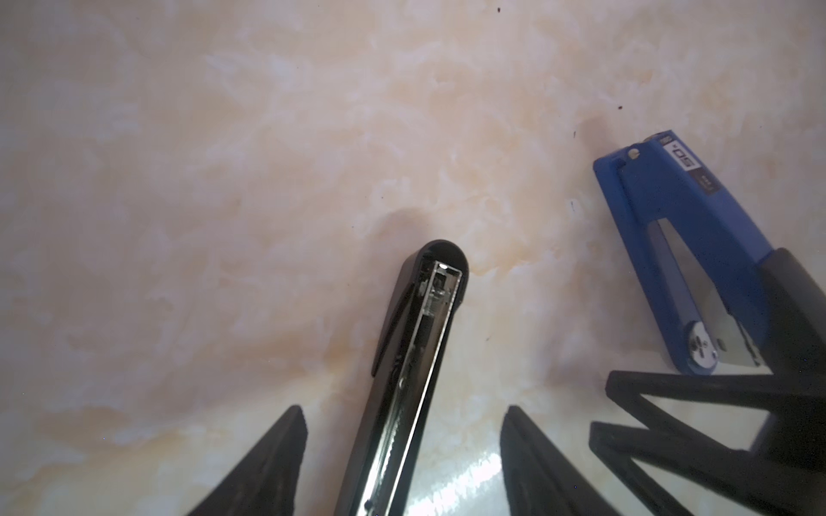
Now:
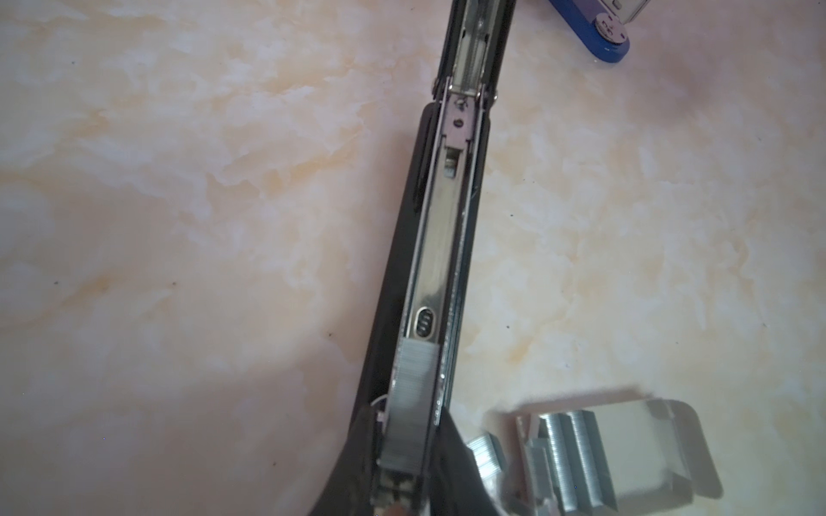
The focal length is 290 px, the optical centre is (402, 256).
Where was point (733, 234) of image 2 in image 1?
out of view
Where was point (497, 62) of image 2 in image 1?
moved
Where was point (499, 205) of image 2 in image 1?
out of view
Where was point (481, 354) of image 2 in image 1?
out of view
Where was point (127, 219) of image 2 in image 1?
out of view
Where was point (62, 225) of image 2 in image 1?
out of view
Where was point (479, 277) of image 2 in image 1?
out of view
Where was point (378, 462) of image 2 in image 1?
moved
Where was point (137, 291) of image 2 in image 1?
out of view
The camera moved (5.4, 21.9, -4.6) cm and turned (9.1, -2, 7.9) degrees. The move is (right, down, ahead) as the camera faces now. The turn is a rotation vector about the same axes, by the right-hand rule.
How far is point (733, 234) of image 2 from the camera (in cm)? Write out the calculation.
In image 1: out of view, so can't triangulate
Depth by eye ≈ 19.5 cm
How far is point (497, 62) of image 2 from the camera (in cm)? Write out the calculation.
In image 1: it moved, so can't triangulate
Depth by eye ≈ 10.3 cm
